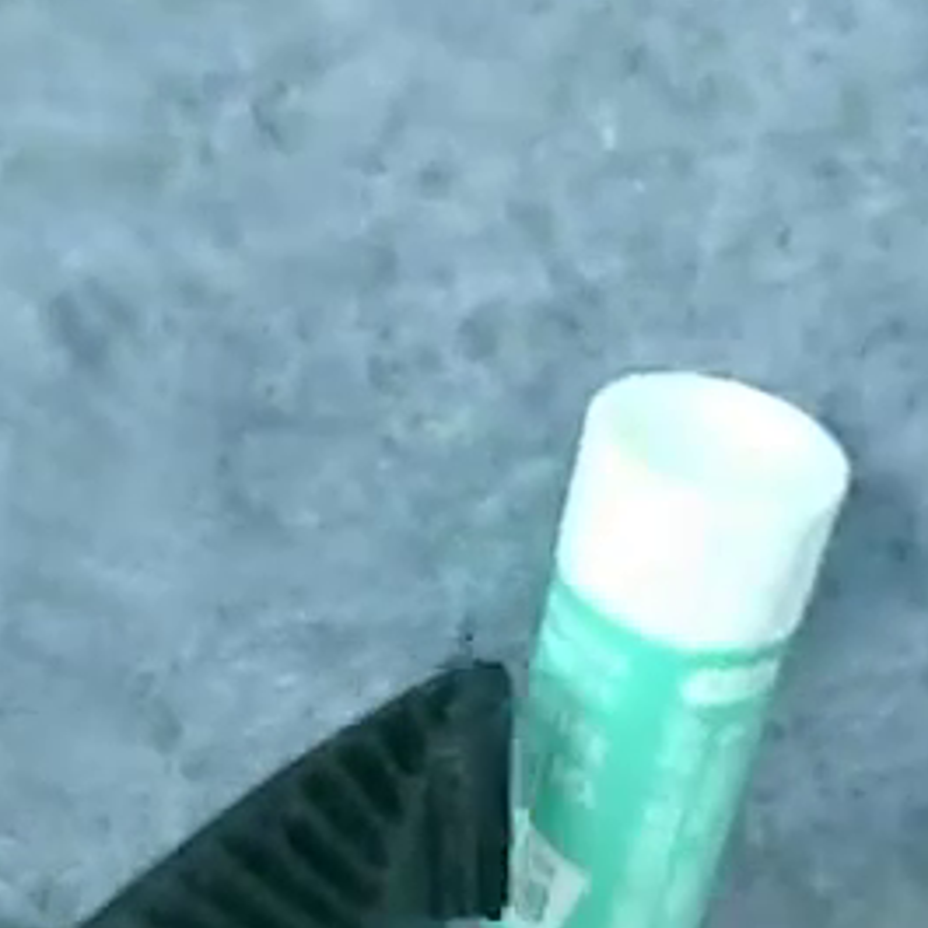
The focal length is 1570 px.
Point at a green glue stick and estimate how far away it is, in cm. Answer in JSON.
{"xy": [639, 772], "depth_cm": 11.7}
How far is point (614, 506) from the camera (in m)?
0.111
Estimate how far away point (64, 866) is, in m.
0.145
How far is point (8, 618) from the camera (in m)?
0.133
